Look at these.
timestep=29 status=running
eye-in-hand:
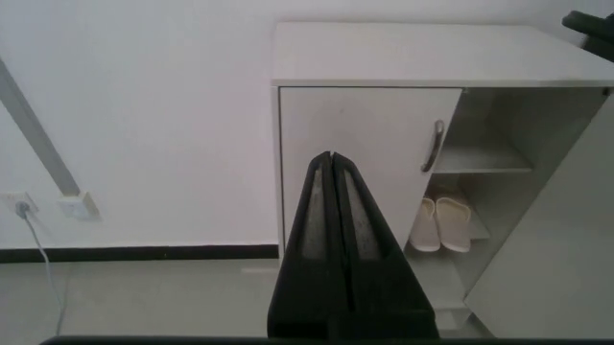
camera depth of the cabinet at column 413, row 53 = 0.434 m
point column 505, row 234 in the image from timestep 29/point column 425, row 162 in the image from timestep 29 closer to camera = Point column 425, row 162 in the image from timestep 29
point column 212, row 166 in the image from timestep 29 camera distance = 0.770 m
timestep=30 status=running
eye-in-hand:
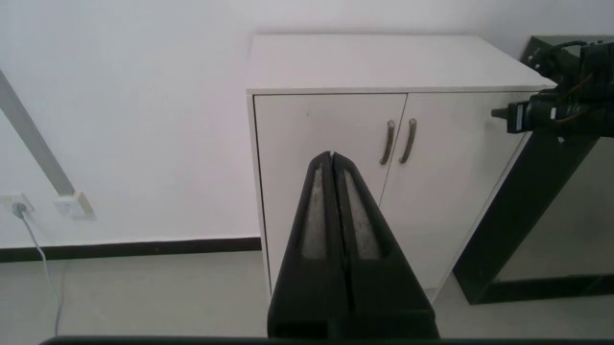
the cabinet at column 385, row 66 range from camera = 0.513 m
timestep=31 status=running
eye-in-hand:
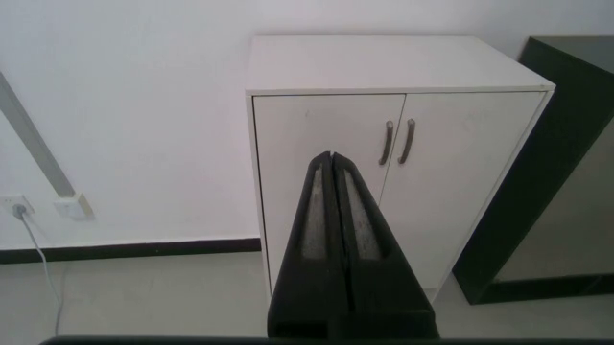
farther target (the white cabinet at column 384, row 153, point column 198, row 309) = Point column 198, row 309
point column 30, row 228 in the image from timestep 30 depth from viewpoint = 0.940 m
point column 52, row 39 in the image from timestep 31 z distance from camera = 0.621 m
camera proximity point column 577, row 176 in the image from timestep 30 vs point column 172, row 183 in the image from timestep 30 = Point column 577, row 176 in the image from timestep 30
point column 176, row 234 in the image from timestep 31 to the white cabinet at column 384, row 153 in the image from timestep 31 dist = 0.755 m
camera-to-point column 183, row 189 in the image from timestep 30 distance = 0.889 m
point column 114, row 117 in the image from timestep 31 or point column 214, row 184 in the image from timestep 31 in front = Point column 114, row 117 in the image from timestep 31
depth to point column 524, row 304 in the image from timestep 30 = 0.998 m
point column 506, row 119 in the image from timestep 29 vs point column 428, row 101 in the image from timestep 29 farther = Point column 506, row 119 in the image from timestep 29
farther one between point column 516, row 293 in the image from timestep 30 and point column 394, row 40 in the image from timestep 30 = Point column 516, row 293 in the image from timestep 30
